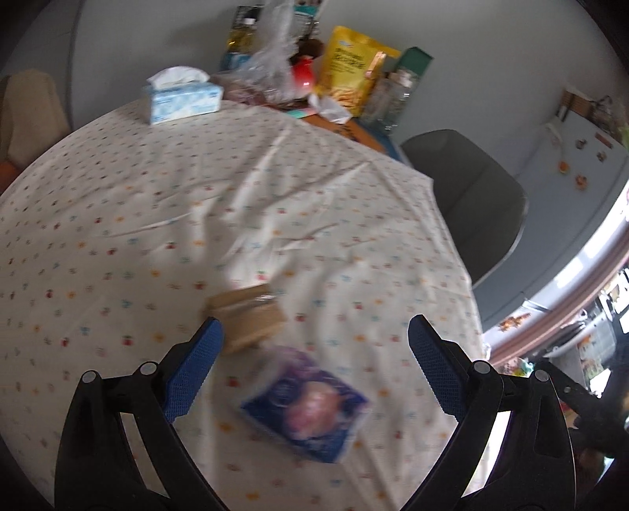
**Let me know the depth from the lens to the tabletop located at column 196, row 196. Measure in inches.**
8.8 in

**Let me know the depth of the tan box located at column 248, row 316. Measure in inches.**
5.4 in

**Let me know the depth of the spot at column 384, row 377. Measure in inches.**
6.7 in

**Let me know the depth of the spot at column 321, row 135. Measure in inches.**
17.7 in

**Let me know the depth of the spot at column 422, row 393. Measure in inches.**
6.7 in

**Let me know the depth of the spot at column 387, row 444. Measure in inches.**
5.2 in

